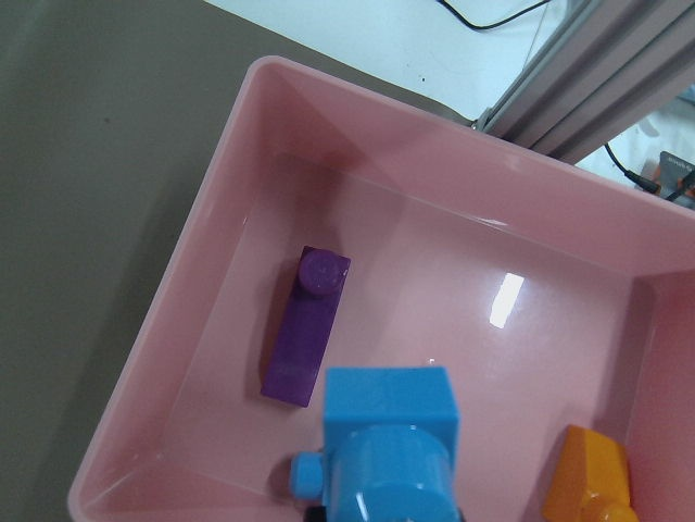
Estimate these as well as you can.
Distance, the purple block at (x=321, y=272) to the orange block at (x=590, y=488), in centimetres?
20.9cm.
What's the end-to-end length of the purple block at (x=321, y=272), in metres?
0.098m.
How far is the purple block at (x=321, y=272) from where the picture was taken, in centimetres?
29.6cm.
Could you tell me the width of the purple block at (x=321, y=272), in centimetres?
3.0cm.
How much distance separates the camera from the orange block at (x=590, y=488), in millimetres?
305mm.
